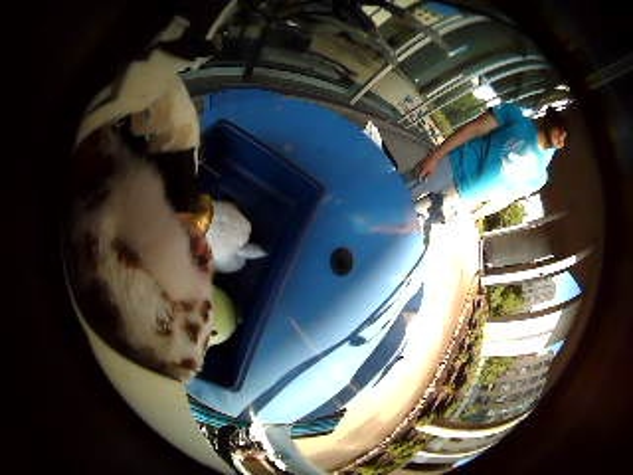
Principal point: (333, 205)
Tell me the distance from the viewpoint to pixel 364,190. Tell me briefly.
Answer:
Roughly 48.3 cm from the viewpoint.
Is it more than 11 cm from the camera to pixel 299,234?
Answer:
Yes
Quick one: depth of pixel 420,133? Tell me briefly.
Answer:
Roughly 305.5 cm.
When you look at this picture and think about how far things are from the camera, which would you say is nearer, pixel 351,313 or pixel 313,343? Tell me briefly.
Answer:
Pixel 313,343, it seems.
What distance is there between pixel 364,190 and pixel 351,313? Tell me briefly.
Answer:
Roughly 37.3 cm in a straight line.
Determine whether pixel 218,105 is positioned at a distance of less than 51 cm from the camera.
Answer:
Yes
